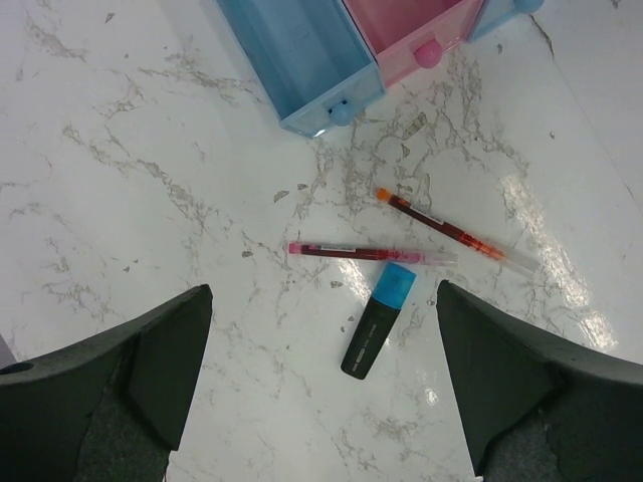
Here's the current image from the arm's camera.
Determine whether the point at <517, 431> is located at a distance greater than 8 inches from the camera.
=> no
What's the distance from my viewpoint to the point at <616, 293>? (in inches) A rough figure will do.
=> about 12 inches
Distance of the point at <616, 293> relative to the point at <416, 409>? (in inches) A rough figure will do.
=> about 7 inches
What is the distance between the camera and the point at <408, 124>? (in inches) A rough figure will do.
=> about 13 inches
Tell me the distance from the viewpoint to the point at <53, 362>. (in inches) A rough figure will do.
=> about 3 inches
